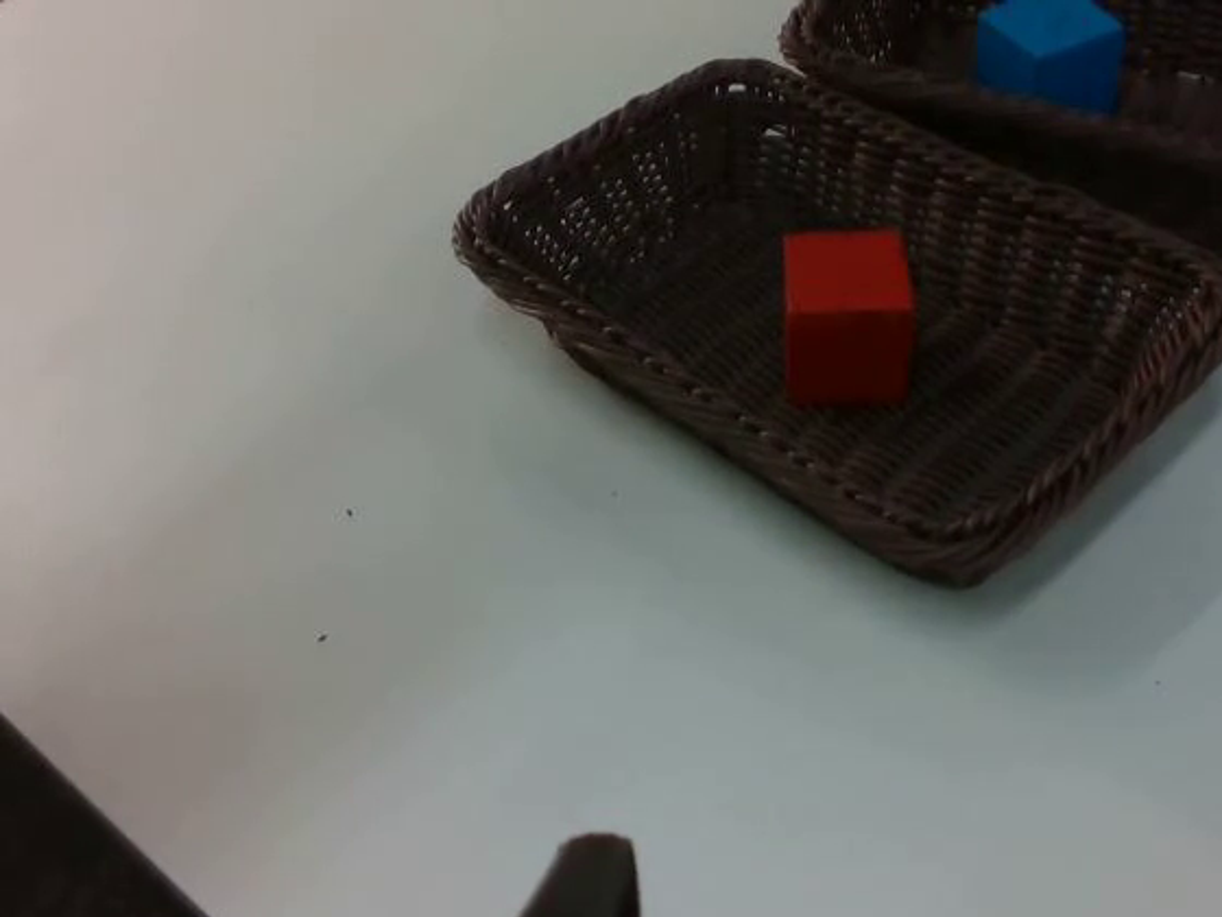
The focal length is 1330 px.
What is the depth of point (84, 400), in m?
0.60
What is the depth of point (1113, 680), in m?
0.47
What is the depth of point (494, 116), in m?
0.73
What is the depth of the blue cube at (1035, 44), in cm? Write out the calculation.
Actual span ≈ 6.8 cm
Edge pixels: (979, 33), (1122, 62)
Span in pixels = √((1122 − 979)² + (62 − 33)²) = 146 px
Depth = focal length × actual span ÷ span in pixels = 1330 × 6.8 ÷ 146 = 61.9 cm
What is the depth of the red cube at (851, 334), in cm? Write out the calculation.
Actual span ≈ 6.9 cm
Edge pixels: (851, 232), (851, 405)
Span in pixels = 405 − 232 = 173 px
Depth = focal length × actual span ÷ span in pixels = 1330 × 6.9 ÷ 173 = 53.0 cm
